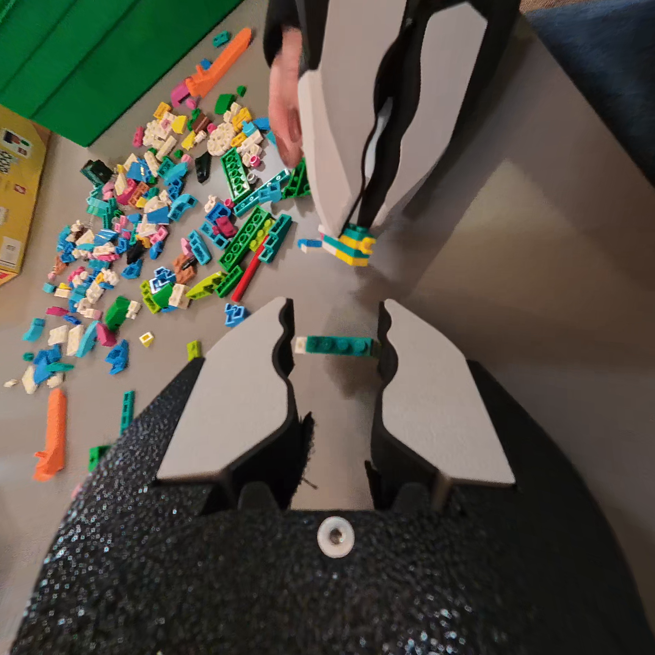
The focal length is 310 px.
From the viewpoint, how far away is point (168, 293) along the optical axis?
223 mm

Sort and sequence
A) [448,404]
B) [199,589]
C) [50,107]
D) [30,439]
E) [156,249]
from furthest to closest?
[50,107]
[30,439]
[156,249]
[448,404]
[199,589]

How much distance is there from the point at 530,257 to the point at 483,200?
0.036 metres

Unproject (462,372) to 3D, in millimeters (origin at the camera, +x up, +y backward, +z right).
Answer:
(-13, -88, 39)

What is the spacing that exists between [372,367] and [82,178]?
42.0 centimetres

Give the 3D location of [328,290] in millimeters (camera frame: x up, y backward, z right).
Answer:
(21, -172, 0)

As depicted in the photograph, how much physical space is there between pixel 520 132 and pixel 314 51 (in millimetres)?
107

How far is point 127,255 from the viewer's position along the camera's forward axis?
26.7 cm

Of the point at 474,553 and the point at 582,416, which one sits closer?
the point at 474,553

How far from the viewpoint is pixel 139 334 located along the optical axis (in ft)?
0.793

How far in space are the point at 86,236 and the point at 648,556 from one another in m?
0.428

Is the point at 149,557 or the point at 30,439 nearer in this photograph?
the point at 149,557

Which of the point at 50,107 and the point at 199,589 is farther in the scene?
the point at 50,107

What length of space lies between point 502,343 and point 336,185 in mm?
93

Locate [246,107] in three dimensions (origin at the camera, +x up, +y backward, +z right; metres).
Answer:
(0.172, -0.239, -0.063)

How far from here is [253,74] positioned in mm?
252

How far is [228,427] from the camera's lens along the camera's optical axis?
0.072 m

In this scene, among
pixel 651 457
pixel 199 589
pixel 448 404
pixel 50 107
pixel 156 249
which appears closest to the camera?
pixel 199 589

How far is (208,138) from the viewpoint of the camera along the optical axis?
0.261 meters

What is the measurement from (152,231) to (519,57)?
0.874ft

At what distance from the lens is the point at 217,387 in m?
0.083

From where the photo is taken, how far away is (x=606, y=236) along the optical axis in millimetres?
118

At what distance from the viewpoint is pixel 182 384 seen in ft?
0.276
